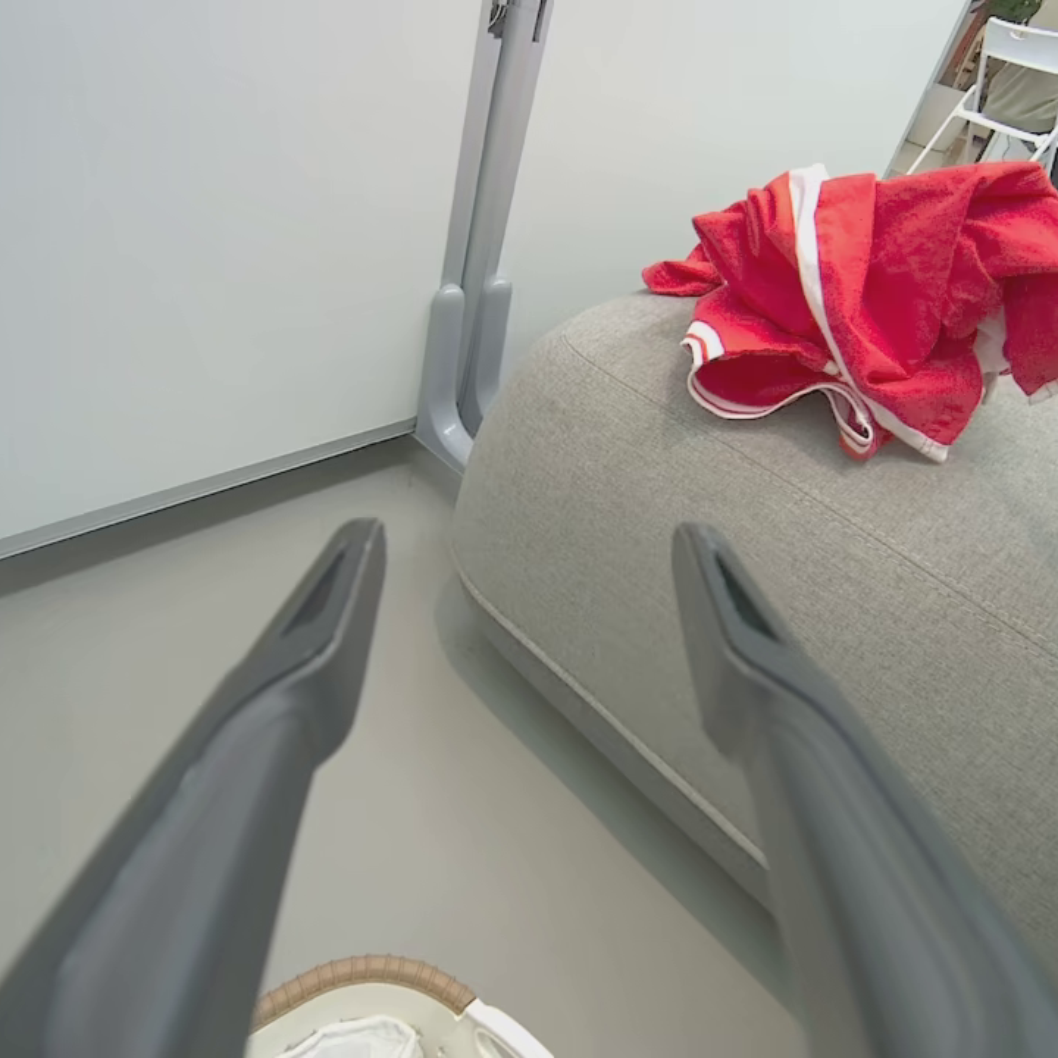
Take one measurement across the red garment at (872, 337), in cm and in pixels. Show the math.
Real span ~ 14.4 cm
Opposite edges: (869, 175), (875, 449)
Span in the image = sqrt((875 - 869)**2 + (449 - 175)**2) = 274 px
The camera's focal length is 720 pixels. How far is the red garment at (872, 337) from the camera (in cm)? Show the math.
Depth = focal length * real span / span in the image = 720 * 14.4 / 274 = 37.8 cm
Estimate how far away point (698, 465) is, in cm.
41.5
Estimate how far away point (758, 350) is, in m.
0.382
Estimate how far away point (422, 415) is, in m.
0.810
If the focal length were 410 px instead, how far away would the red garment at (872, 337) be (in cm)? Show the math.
Depth = focal length * real span / span in the image = 410 * 14.4 / 274 = 21.5 cm
